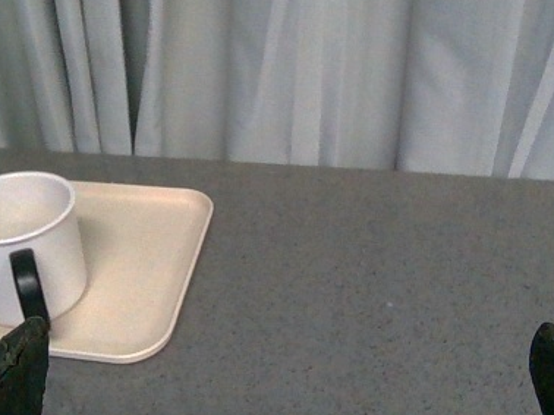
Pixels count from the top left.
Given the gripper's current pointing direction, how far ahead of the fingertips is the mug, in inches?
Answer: 13.0 inches
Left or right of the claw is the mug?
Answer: Left
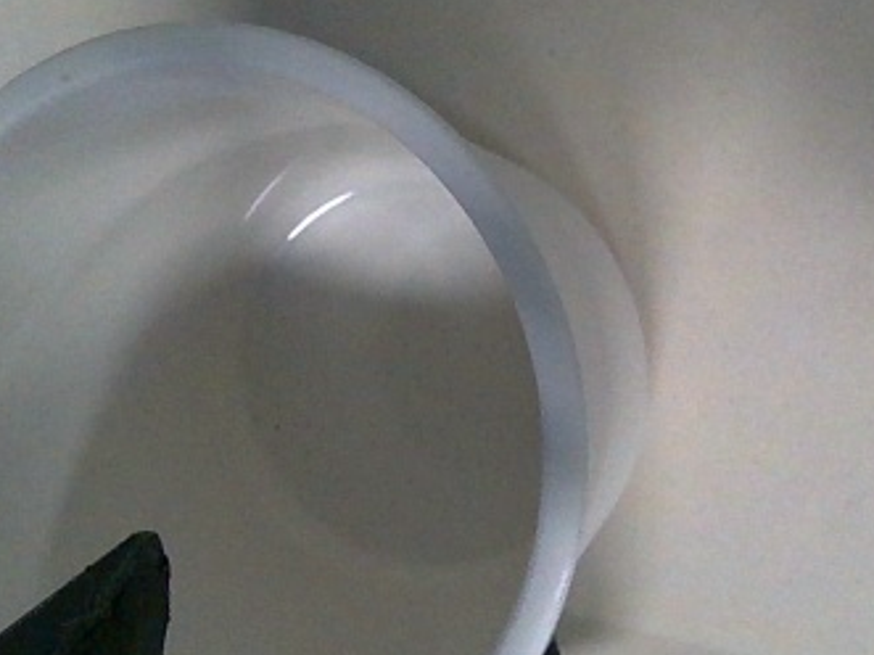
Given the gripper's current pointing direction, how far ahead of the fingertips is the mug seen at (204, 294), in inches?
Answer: 3.8 inches
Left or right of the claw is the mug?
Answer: Left
